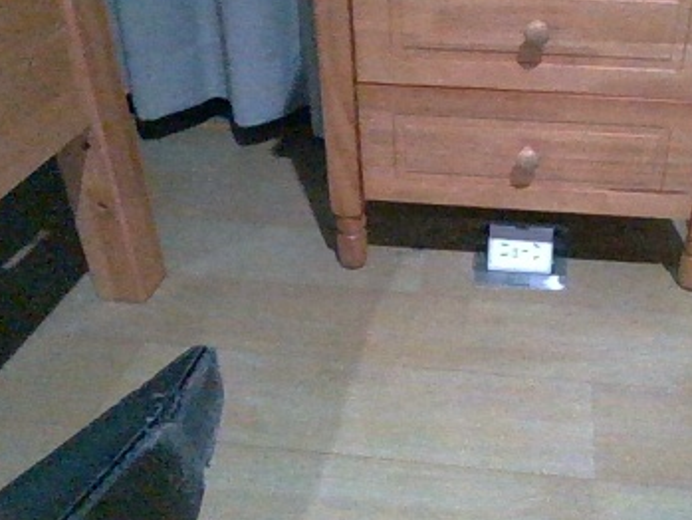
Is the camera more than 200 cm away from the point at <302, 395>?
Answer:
No.
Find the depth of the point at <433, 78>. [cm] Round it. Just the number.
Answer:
81
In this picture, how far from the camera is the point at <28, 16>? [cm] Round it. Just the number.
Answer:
71
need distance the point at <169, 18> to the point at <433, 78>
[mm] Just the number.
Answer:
531
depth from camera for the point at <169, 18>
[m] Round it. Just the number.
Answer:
1.18
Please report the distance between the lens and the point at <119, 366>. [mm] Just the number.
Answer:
884
